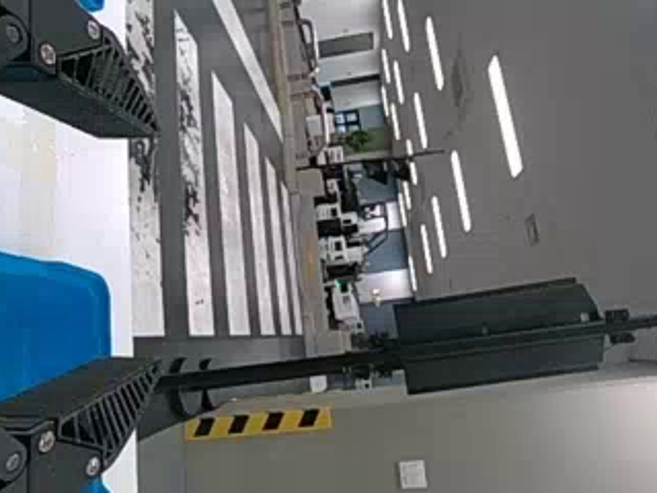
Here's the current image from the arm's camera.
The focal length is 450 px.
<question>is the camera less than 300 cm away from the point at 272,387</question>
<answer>no</answer>
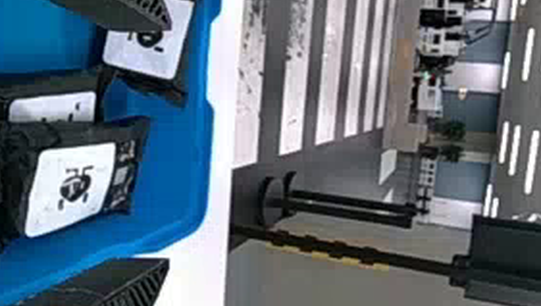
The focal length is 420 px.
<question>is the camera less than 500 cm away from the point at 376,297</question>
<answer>yes</answer>
